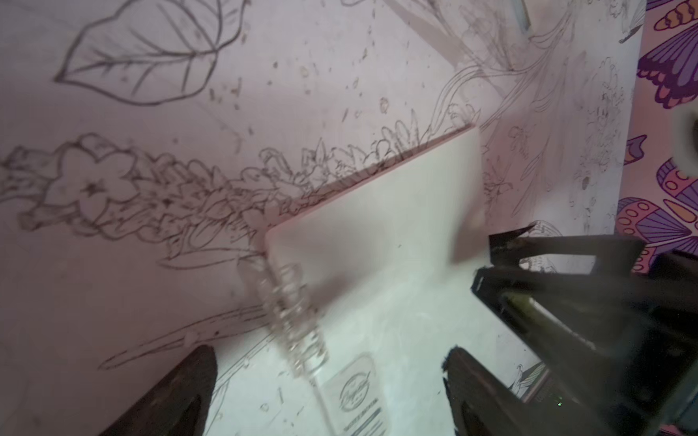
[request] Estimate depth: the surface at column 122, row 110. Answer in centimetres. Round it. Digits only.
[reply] 7
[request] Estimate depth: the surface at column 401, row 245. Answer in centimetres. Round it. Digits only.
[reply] 15
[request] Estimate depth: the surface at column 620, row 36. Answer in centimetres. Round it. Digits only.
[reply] 33
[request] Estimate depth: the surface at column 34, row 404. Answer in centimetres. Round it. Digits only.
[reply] 7
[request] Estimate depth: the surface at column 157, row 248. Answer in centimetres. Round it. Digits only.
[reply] 8
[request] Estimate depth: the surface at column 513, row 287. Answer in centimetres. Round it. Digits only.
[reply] 15
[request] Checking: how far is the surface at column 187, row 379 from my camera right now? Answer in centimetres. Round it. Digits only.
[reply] 7
